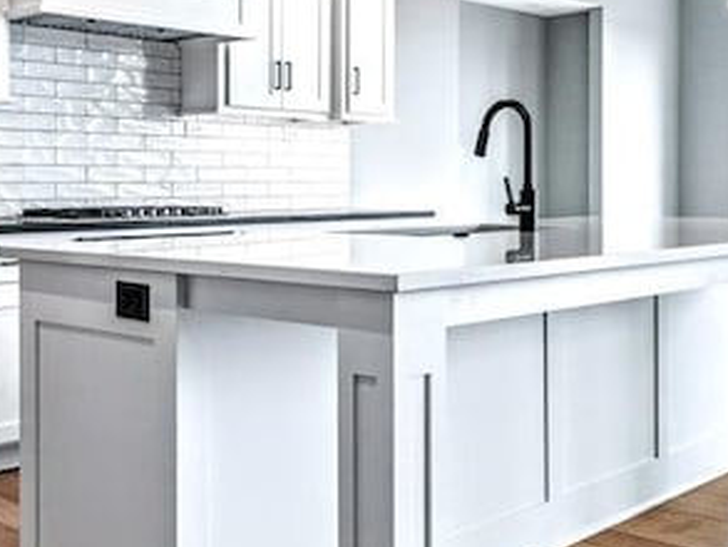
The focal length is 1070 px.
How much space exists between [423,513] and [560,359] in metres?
1.24

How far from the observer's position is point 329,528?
2335mm

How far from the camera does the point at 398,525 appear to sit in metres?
1.65

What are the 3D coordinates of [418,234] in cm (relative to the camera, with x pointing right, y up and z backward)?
(14, 10, -278)

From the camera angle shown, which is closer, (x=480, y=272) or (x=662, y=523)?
(x=480, y=272)

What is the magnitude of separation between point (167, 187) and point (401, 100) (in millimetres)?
1571

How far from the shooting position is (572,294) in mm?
2004

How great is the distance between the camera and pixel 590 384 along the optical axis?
2.97 meters

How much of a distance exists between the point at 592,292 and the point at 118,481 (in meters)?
0.98

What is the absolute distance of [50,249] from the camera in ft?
7.34

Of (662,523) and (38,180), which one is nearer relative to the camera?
(662,523)

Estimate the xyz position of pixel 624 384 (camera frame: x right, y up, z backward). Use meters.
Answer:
(0.76, -0.32, -3.11)

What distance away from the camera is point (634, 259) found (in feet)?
6.95

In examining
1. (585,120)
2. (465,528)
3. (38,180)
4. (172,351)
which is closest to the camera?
(172,351)

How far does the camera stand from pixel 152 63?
4.80m

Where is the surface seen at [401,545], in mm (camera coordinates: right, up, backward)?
(58, -406, -1654)

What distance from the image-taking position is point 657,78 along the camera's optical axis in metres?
7.90

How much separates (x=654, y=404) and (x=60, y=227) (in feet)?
6.99

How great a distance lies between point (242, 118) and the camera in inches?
197

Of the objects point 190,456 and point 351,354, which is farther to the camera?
point 190,456

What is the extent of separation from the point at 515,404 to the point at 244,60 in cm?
256

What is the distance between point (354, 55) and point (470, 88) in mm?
2347

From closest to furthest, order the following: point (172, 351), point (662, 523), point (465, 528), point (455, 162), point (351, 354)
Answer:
point (351, 354), point (172, 351), point (465, 528), point (662, 523), point (455, 162)
